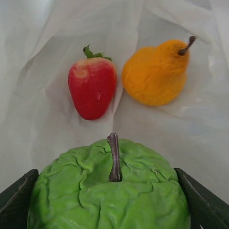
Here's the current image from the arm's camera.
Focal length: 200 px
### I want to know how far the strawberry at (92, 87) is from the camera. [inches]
About 8.8 in

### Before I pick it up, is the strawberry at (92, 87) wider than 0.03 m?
Yes

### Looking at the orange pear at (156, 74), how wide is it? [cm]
About 6.9 cm

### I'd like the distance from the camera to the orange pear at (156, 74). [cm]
About 19.8 cm

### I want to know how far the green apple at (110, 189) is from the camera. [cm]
About 7.4 cm

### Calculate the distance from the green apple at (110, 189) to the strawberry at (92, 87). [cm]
About 15.8 cm

